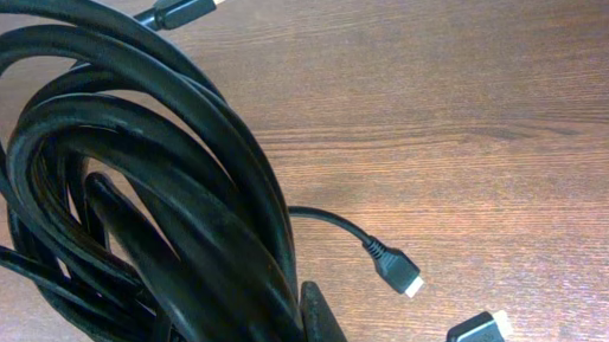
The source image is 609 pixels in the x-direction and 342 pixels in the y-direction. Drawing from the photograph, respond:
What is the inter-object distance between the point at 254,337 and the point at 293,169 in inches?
14.41

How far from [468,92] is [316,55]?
184 millimetres

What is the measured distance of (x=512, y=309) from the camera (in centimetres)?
33.7

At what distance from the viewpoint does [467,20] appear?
1.520ft

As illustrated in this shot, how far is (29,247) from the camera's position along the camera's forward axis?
0.113 meters

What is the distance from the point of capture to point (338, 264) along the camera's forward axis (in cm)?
37.9

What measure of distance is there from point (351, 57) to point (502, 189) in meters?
0.227

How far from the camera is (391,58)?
0.463 metres

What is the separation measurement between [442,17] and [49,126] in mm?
484

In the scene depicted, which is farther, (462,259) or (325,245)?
(325,245)

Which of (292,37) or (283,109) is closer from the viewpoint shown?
(283,109)

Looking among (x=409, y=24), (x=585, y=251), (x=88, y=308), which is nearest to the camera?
(x=88, y=308)

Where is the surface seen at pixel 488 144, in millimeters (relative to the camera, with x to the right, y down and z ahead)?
(185, -27, 398)

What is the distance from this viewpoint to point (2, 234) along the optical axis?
1.546ft

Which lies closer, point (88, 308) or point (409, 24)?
point (88, 308)

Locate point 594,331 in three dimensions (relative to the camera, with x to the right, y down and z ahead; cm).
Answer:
(22.9, 12.8, 32.1)

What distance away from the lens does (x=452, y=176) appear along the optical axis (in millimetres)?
392

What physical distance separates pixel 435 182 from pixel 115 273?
1.096 ft

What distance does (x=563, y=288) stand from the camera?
1.104ft

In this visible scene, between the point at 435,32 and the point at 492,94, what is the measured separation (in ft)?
0.345

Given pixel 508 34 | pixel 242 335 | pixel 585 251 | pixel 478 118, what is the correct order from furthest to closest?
pixel 508 34
pixel 478 118
pixel 585 251
pixel 242 335

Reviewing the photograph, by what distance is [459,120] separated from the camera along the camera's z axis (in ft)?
1.360

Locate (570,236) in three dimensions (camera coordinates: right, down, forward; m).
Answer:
(0.232, 0.057, 0.351)
